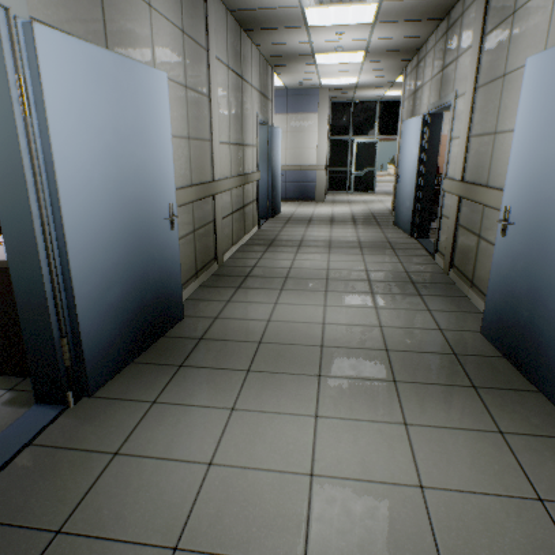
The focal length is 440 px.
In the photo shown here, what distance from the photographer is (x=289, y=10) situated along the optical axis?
6.16m

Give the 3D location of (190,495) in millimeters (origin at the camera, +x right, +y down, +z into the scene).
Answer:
(-395, 987, 1886)

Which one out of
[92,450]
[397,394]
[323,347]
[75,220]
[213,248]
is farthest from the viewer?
[213,248]

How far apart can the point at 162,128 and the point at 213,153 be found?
2.15 m

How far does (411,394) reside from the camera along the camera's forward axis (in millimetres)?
2766

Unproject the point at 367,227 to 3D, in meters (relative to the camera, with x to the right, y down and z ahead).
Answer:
(1.86, -1.02, 9.32)

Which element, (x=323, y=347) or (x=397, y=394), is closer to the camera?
(x=397, y=394)

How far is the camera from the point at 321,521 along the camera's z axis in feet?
5.79

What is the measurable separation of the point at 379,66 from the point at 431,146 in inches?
144

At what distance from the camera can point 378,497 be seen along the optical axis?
1.91 meters

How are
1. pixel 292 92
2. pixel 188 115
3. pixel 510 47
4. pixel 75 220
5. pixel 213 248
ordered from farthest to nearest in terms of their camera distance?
pixel 292 92, pixel 213 248, pixel 188 115, pixel 510 47, pixel 75 220

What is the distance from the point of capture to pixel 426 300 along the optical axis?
15.1 ft

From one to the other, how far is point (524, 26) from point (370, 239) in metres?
4.39

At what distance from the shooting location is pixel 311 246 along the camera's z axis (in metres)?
7.37

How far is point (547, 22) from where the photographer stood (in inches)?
133

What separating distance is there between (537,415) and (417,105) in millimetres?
7318

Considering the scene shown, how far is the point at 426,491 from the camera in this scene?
1.95 m

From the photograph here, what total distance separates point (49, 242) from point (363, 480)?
203 cm

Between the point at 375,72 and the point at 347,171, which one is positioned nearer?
the point at 375,72

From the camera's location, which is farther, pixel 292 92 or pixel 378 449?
pixel 292 92

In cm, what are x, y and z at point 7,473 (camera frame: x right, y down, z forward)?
(-131, 95, 199)

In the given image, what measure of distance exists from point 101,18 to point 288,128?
1127 centimetres

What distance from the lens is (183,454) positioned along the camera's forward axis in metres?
2.16
